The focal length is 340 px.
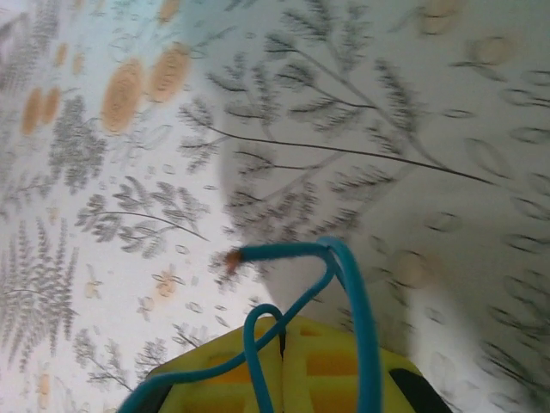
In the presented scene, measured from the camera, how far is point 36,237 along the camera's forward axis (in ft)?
0.74

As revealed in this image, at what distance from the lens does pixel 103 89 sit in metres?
0.20

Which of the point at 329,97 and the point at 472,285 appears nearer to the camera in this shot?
the point at 472,285

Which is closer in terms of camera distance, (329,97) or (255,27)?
(329,97)

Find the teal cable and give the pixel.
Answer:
[357, 288]

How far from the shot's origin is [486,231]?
73 mm

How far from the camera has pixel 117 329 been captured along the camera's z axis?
0.15 metres

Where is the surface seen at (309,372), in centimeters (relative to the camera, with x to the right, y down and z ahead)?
(0.7, 3.4, 6.9)

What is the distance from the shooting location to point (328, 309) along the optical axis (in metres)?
0.09

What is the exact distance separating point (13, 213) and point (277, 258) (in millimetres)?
261

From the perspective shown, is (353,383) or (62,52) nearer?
(353,383)

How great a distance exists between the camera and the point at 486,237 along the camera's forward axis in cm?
7.3

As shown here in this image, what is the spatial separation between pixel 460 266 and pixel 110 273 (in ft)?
0.50

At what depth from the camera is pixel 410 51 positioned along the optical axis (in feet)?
0.29

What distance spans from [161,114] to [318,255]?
0.352ft

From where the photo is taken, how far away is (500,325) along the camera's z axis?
0.07 m

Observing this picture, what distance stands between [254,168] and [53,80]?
22.6cm

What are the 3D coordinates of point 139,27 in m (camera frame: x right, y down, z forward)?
(-0.076, -0.098, 0.182)
